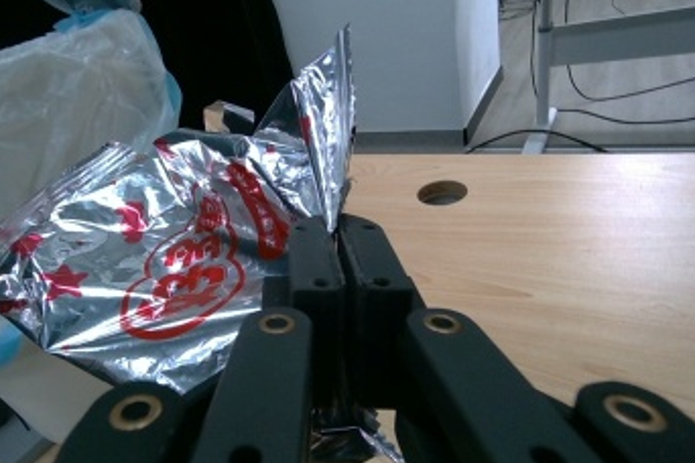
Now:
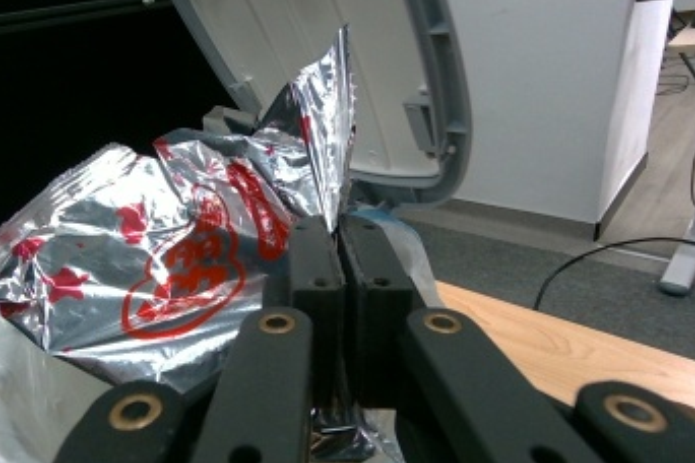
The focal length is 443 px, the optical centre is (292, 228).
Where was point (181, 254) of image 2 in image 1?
moved
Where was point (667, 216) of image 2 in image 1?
[521, 115]
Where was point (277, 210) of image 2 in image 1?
moved
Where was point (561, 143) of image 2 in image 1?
[422, 61]
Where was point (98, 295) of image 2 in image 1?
moved
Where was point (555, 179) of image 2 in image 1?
[424, 96]
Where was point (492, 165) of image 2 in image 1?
[369, 94]
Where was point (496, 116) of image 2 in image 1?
[363, 46]
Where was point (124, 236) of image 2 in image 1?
moved
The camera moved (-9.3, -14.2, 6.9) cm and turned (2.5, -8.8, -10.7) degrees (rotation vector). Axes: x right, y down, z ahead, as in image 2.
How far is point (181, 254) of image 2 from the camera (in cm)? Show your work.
Same point in image 1: it moved, so can't triangulate
Depth by eye: about 12.5 cm
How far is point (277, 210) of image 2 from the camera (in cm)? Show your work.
Same point in image 1: it moved, so can't triangulate
Depth by eye: about 12.7 cm
